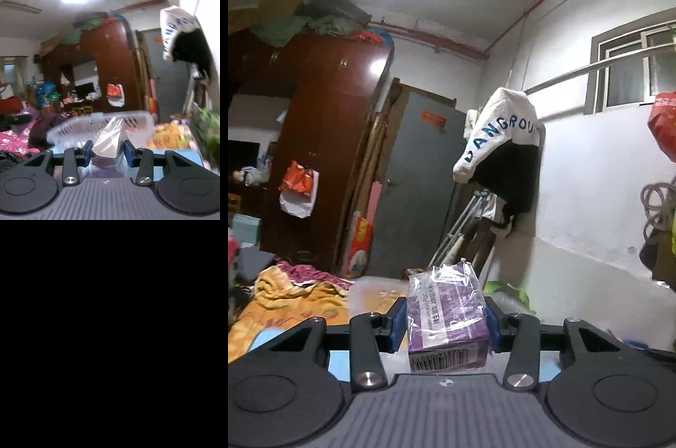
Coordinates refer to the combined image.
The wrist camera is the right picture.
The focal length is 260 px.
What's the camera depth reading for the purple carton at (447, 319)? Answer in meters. 0.13
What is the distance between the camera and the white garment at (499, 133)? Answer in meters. 1.18
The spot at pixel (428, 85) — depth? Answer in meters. 2.62
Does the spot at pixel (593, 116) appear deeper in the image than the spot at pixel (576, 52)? No
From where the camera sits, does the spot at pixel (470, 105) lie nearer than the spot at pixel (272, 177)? No
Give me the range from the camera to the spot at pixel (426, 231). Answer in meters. 2.72
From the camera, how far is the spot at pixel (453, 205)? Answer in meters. 2.78
